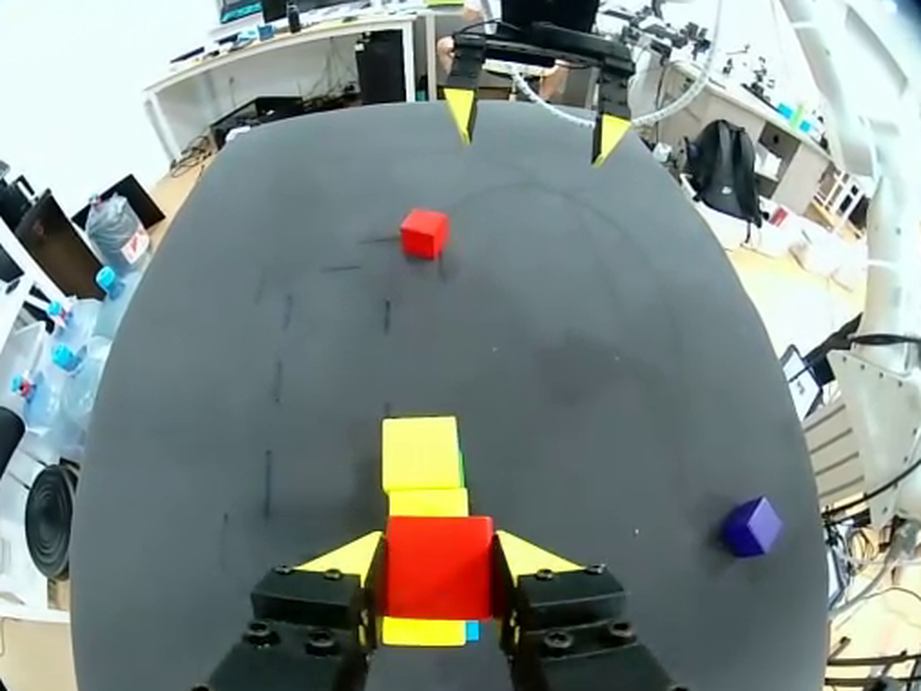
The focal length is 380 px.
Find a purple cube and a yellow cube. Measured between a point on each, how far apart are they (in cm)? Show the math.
Purple cube: at (753, 528), depth ~ 18.0 cm
Yellow cube: at (423, 456), depth ~ 15.1 cm
Gap in the image plane ~ 22.9 cm
Depth gap = 18.0 - 15.1 = 2.9 cm
Total distance = sqrt(gap in the image plane**2 + depth gap**2) = sqrt(22.9**2 + 2.9**2) = 23.1 cm
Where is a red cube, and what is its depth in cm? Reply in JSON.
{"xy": [426, 229], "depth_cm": 29.4}
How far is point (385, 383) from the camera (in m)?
0.266
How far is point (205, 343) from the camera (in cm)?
28.7
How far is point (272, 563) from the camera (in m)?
0.212
